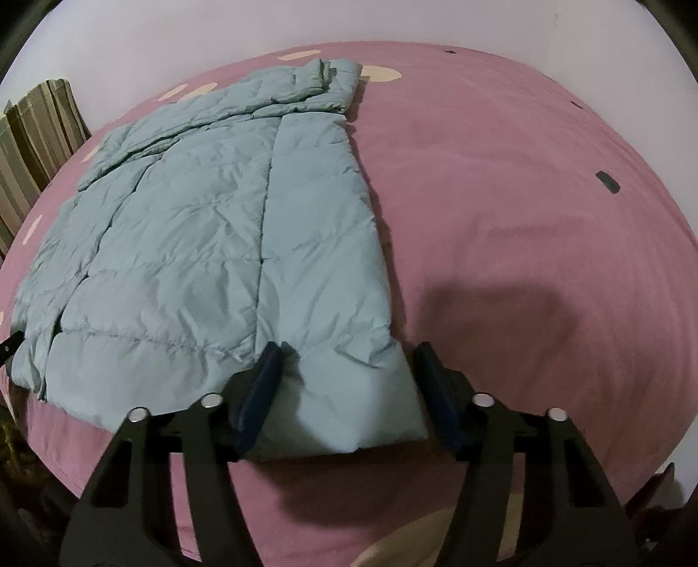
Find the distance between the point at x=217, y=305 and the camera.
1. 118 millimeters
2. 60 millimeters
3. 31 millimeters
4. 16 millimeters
1

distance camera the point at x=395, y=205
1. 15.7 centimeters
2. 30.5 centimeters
1

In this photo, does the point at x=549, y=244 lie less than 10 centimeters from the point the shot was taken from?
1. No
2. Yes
1

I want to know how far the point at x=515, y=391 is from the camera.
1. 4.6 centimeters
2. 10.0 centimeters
2

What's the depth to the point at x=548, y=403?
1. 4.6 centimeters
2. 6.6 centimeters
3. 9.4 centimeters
3

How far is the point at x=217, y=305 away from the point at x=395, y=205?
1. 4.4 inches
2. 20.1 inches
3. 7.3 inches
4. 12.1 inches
1

